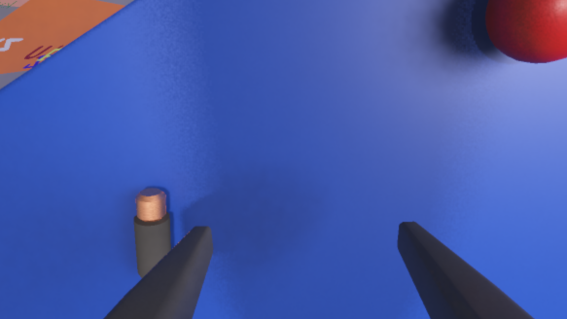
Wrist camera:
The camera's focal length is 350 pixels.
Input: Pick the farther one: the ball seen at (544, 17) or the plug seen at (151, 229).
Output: That would be the plug.
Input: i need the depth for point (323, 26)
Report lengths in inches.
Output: About 6.1 inches from the camera.
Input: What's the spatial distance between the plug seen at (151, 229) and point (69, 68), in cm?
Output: It comes to 8.4 centimeters.
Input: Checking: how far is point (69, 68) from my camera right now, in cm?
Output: Its depth is about 16.2 centimeters.
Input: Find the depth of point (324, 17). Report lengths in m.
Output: Roughly 0.152 meters.
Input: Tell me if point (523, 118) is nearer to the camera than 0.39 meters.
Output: Yes
